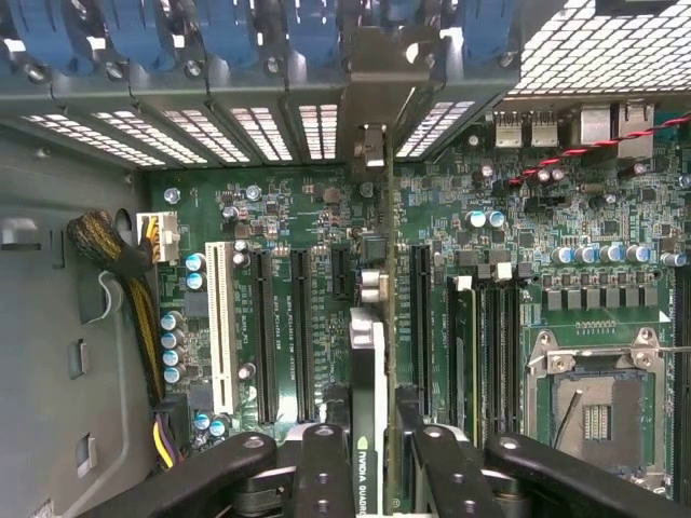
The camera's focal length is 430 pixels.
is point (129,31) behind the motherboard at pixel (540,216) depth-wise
No
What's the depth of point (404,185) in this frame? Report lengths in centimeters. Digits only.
22.2
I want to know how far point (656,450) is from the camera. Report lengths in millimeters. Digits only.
232
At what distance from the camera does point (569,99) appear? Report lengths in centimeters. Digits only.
18.7
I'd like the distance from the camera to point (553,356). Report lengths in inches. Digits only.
8.8
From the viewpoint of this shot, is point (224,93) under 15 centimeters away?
Yes
